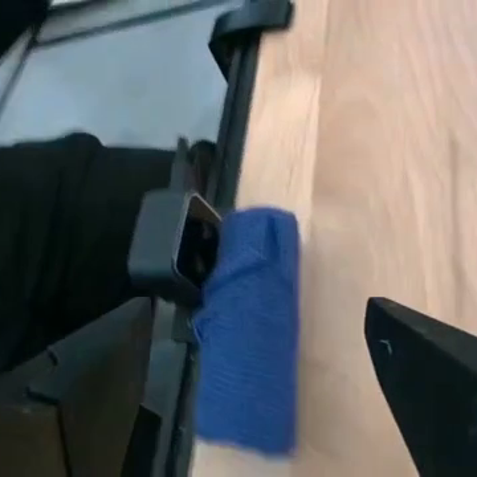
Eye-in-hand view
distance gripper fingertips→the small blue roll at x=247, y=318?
0.070 m
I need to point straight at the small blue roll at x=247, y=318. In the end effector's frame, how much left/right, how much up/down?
right 0.002 m, then down 0.037 m
